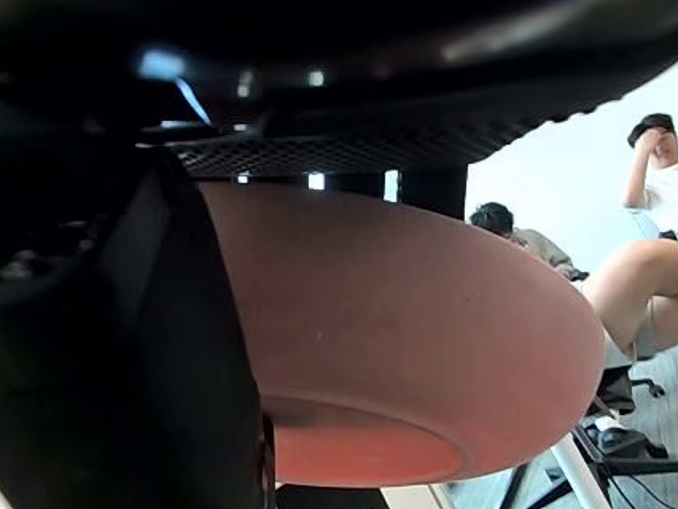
Is the distance from the camera to the point at (659, 272) greater than the distance to the point at (363, 395)? True or false?
Answer: True
So how far away from us is the point at (327, 355) in this picture? Reply in plain English.
Answer: Measured from the camera, the point at (327, 355) is 84 millimetres away.
Measure the straight-line distance from the point at (327, 355) to the point at (659, 272). Reply in plain English.
Answer: Measured point to point, the point at (327, 355) and the point at (659, 272) are 1420 millimetres apart.
How far from the point at (562, 379) is the point at (398, 166)? Reply in plain English.
Answer: The real-world distance between the point at (398, 166) and the point at (562, 379) is approximately 62 millimetres.
Can you tell how far the point at (562, 379) is from the camera? Reply in plain English.
Answer: The point at (562, 379) appears at a camera distance of 106 millimetres.
How far does the point at (432, 323) lie from the point of view of this shot? Reply in plain English.
Answer: Relative to the camera, the point at (432, 323) sits at a depth of 88 millimetres.
Depth reading at the point at (425, 406)? Reply in plain English.
Answer: From the lens, the point at (425, 406) is about 90 millimetres away.
